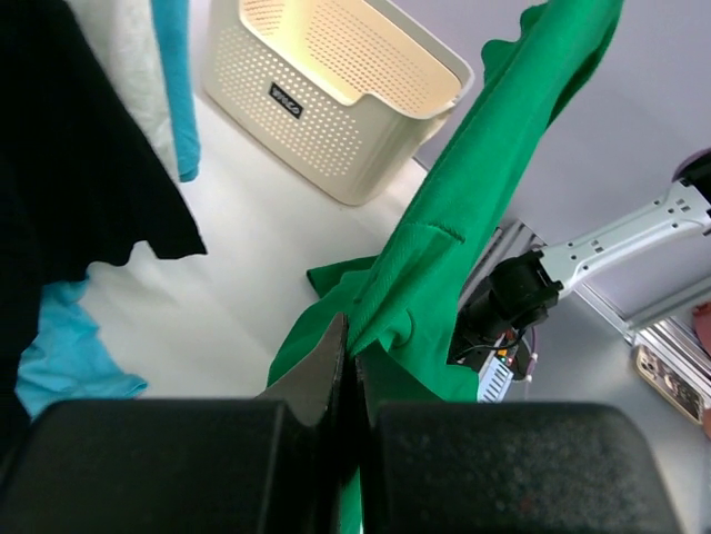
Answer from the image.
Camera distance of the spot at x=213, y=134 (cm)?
64.9 centimeters

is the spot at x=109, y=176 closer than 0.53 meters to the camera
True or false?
True

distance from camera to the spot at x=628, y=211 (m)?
0.745 meters

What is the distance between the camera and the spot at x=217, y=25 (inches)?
23.0 inches

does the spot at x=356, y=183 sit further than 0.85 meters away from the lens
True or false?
False

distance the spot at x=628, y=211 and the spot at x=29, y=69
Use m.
0.827 meters

